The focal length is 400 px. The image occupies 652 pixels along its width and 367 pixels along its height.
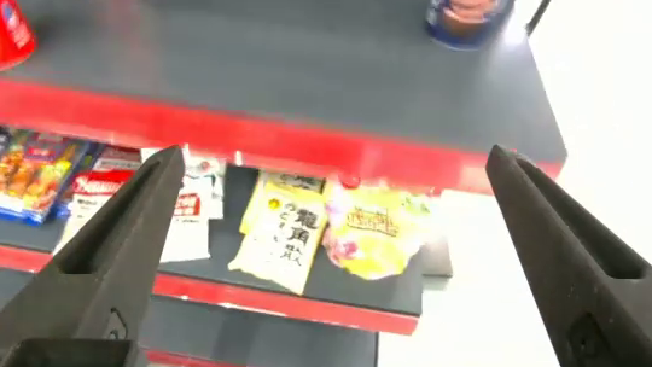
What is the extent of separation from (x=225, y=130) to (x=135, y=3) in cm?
21.2

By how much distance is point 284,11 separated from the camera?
432mm

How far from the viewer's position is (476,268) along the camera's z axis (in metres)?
1.316

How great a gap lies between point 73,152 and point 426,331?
1031mm

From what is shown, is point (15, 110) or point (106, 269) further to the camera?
point (15, 110)

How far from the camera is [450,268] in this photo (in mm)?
1285

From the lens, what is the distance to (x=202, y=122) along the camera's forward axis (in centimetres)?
32.6

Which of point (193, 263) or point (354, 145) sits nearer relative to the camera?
point (354, 145)

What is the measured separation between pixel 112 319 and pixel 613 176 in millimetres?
1881

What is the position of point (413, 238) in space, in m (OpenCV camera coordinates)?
(0.133, 0.084, 0.617)

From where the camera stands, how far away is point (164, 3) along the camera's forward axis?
41.8 centimetres

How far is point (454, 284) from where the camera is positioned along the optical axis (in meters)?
1.279

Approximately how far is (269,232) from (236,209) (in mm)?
89

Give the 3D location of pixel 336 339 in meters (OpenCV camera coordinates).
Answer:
(0.026, 0.402, 1.028)

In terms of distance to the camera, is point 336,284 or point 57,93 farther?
point 336,284

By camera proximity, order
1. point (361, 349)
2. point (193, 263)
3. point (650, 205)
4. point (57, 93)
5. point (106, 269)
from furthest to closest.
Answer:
point (650, 205), point (361, 349), point (193, 263), point (57, 93), point (106, 269)

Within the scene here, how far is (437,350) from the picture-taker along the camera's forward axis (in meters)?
1.161

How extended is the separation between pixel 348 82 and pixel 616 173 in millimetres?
1634

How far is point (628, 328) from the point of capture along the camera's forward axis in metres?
0.072

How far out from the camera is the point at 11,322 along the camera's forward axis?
0.064 metres

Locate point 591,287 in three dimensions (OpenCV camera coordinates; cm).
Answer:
(5.2, 2.1, 8.2)

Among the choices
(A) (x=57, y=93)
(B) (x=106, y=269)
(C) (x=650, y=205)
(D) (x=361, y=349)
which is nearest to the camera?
(B) (x=106, y=269)

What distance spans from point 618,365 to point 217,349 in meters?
1.041
